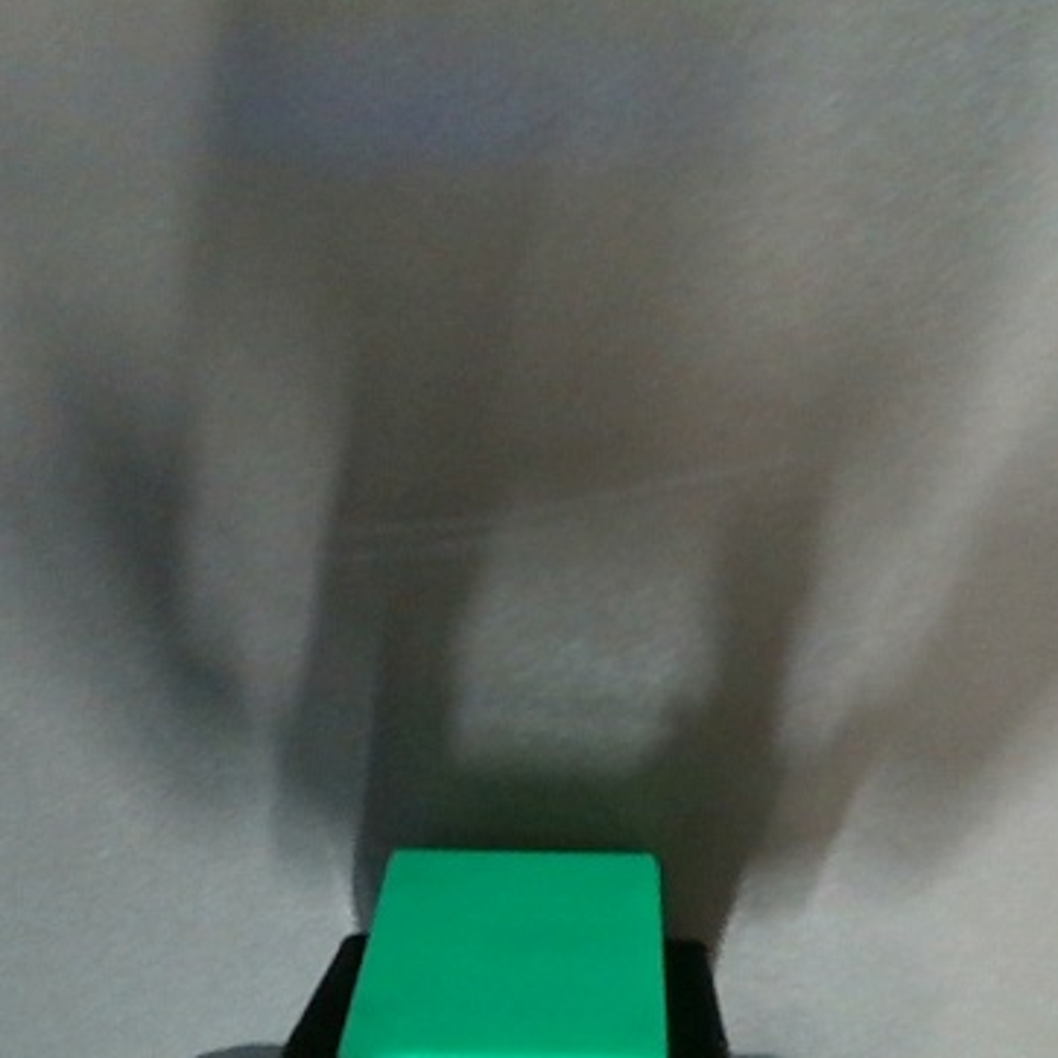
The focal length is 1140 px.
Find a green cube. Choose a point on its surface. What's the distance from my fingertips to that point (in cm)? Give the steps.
Where the fingertips would meet: at (522, 1054), depth ≈ 16.4 cm
Green cube: at (504, 1053), depth ≈ 11.9 cm
Forward = object depth - fingertip depth = 11.9 - 16.4 = -4.5 cm
Right of the fingertips ≈ 0.1 cm
Down from the fingertips ≈ -1.7 cm
Total distance = √(forward² + right² + down²) = √((-4.5)² + 0.1² + (-1.7)²) = 4.8 cm
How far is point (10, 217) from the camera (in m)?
0.123
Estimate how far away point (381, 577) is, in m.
0.140
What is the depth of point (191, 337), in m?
0.129
